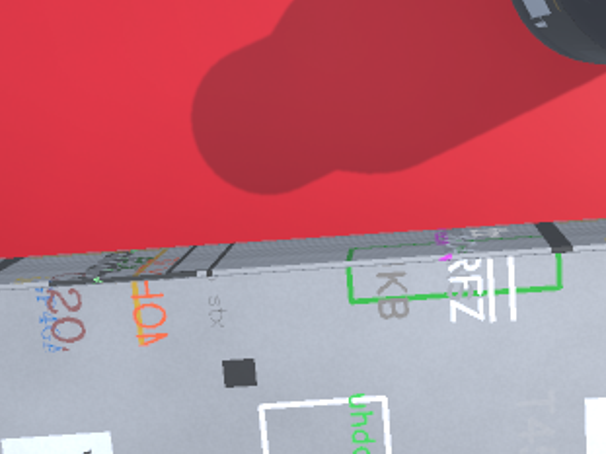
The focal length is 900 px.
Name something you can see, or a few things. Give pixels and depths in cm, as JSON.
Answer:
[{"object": "book", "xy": [213, 445], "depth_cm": 18.4}]

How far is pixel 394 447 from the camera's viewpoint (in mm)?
180

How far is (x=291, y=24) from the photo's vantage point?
19.2 cm

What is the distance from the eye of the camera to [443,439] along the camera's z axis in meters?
0.179

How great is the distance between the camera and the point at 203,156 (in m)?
0.200
